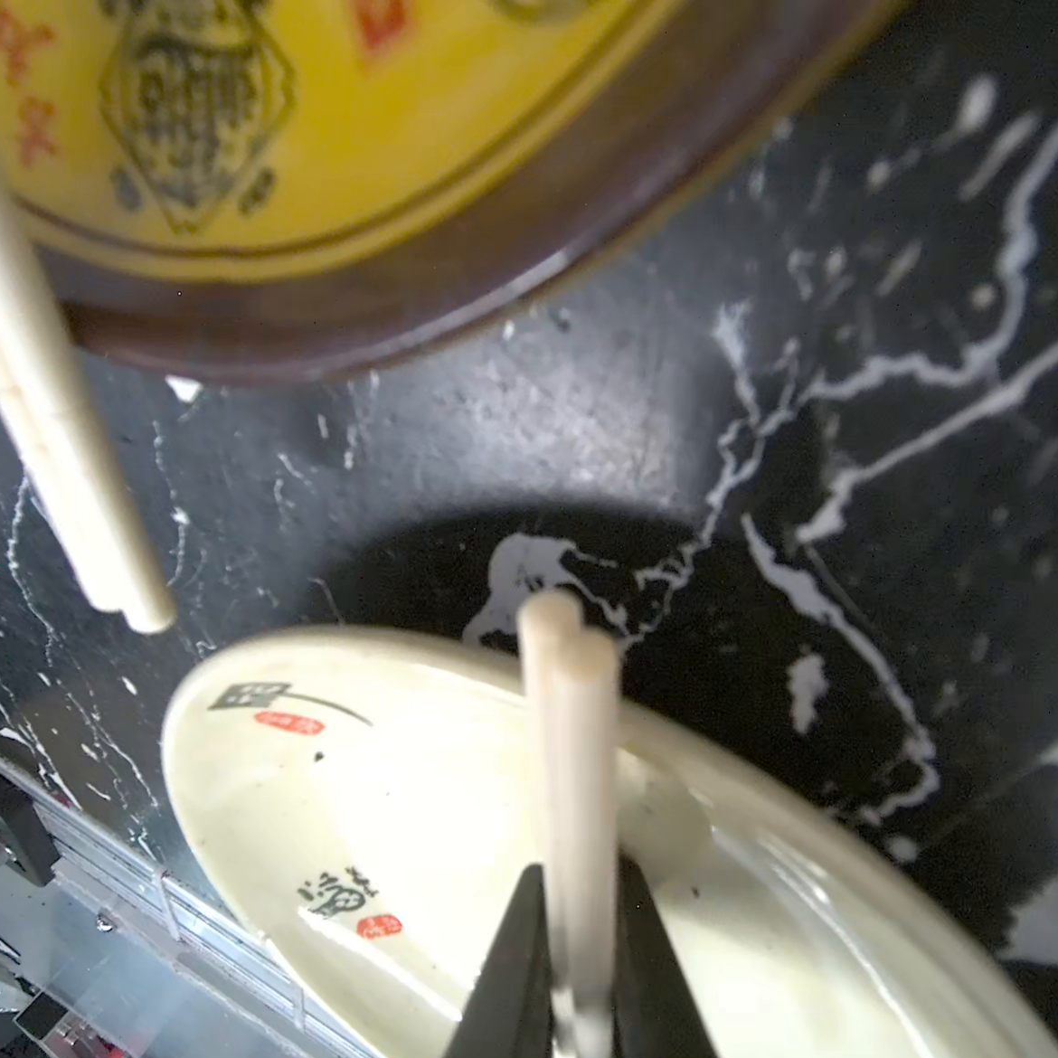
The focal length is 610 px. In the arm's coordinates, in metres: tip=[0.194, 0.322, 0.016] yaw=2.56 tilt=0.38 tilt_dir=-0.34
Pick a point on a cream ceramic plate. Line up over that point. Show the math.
Cream ceramic plate: pixel (342, 740)
Where the gripper would land: (630, 863)
Offset right in the image ≈ -0.051 m
Offset up in the image ≈ 0.011 m
Image right, in the arm's axes = (cos(yaw), sin(yaw)) = (cos(2.56), sin(2.56)) = (-0.836, 0.549)
Image up, in the arm's axes = (-sin(yaw), cos(yaw)) = (-0.549, -0.836)
Move = offset right × image right + offset up × image up = -0.051 × (-0.836, 0.549) + 0.011 × (-0.549, -0.836) = (0.037, -0.037) m
Goal = tip + move = (0.194, 0.322) + (0.037, -0.037) = (0.231, 0.285) m
Distance to move = √(0.037² + (-0.037)²) = 0.052 m
Lined up before the move (within 0.02 m)? 0.052 ≥ 0.02, so no
